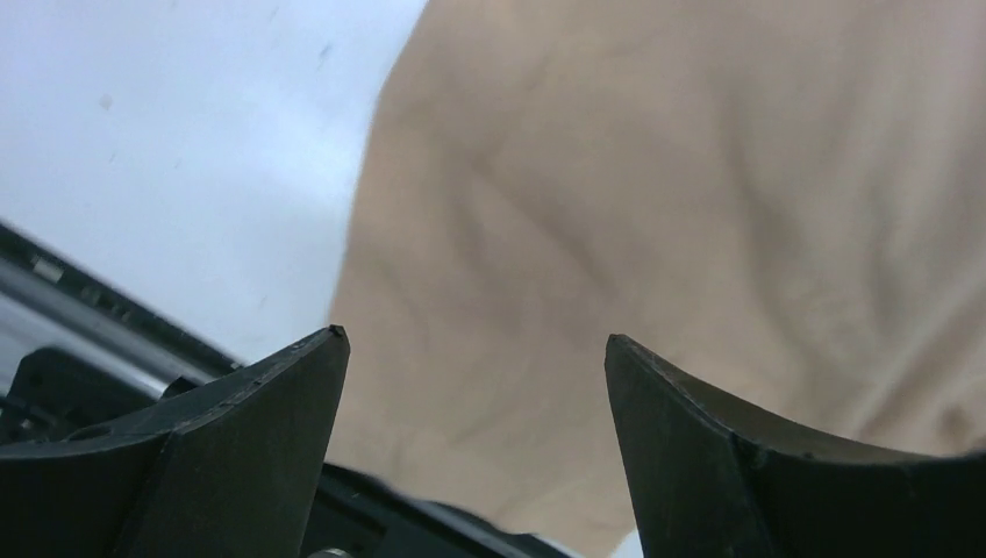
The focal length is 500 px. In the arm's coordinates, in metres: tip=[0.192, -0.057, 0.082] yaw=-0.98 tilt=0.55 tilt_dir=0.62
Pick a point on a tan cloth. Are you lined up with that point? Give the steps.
Tan cloth: pixel (679, 173)
Where the gripper would land: (484, 266)
Gap right in the picture ≈ 0.081 m
Gap up in the picture ≈ 0.041 m
Picture right, in the arm's axes = (cos(yaw), sin(yaw)) = (cos(-0.98), sin(-0.98)) = (0.557, -0.830)
Picture up, in the arm's axes = (-sin(yaw), cos(yaw)) = (0.830, 0.557)
Move = gap right · picture right + gap up · picture up = 0.081 · (0.557, -0.830) + 0.041 · (0.830, 0.557) = (0.079, -0.044) m
New position = tip + move = (0.192, -0.057) + (0.079, -0.044) = (0.271, -0.101) m
Distance to move = √(0.079² + (-0.044)²) = 0.090 m
Lined up (within 0.02 m)? 0.090 ≥ 0.02, so no
